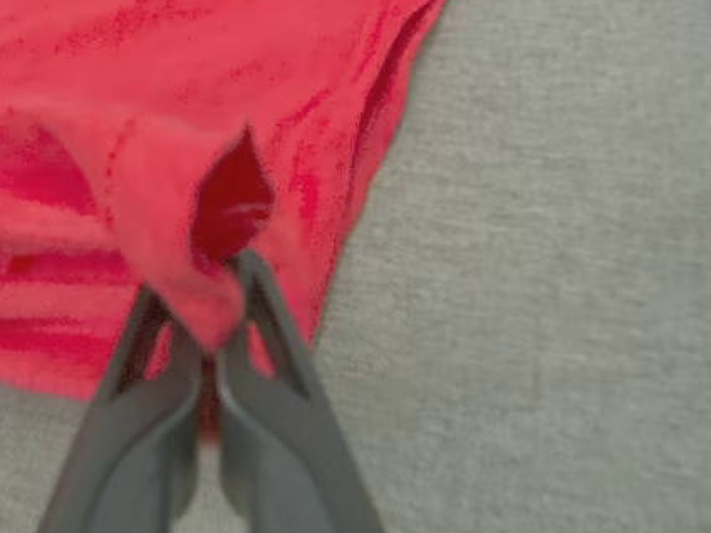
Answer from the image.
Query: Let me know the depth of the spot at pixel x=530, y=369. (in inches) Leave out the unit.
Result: 7.3
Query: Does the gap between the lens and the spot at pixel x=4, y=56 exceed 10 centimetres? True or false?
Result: true
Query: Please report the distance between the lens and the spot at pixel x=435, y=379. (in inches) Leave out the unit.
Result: 7.2
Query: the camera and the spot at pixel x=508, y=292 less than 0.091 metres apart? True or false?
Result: false
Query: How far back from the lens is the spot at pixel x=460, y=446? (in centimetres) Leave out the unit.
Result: 17.6
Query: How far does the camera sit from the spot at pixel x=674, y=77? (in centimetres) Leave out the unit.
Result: 23.3
